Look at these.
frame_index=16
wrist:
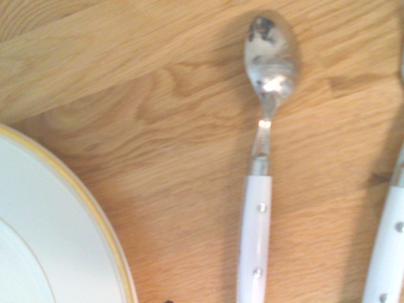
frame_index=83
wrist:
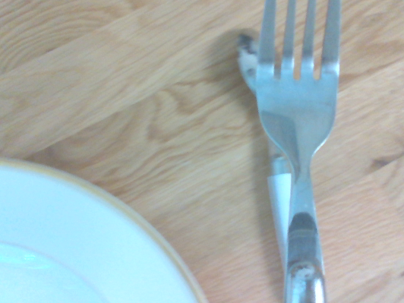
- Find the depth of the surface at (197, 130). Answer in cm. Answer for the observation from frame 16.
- 20.9 centimetres
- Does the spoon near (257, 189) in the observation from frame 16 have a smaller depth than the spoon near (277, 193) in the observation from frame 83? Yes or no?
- yes
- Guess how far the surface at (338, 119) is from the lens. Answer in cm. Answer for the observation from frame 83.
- 27.0 centimetres
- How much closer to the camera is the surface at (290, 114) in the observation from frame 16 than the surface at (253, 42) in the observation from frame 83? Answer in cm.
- 6.1 centimetres
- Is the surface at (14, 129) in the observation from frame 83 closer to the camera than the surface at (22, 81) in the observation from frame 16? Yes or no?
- no
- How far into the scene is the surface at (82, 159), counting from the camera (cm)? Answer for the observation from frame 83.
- 26.1 centimetres
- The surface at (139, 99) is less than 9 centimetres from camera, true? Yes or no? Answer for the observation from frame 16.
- no
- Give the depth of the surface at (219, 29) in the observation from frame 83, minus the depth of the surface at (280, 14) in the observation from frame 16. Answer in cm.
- 7.1 centimetres
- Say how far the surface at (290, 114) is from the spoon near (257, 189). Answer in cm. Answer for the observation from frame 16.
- 4.5 centimetres
